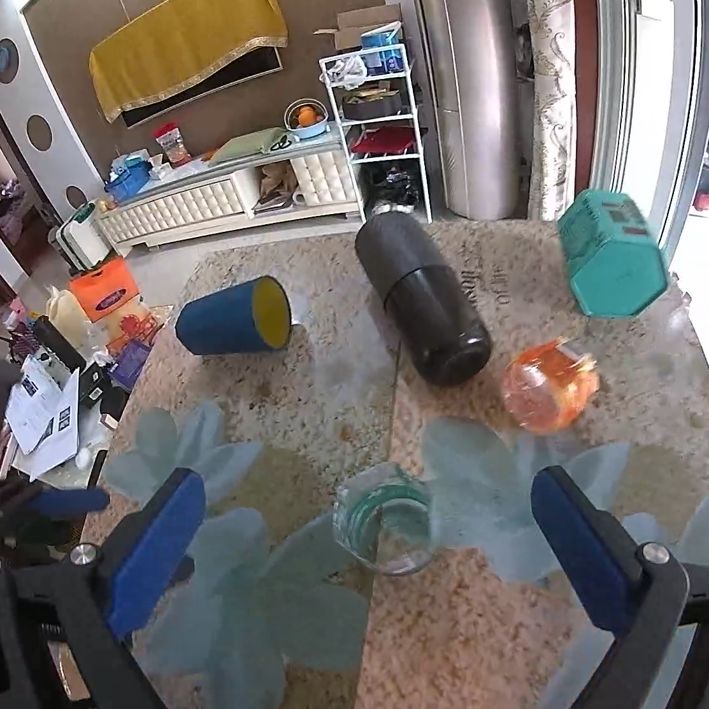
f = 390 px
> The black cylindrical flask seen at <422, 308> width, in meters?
0.071 m
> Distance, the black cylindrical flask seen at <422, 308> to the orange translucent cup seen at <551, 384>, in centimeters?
12.0 cm
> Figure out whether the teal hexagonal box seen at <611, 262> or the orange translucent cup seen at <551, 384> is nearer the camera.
The orange translucent cup
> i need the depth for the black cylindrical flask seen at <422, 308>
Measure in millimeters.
314 mm
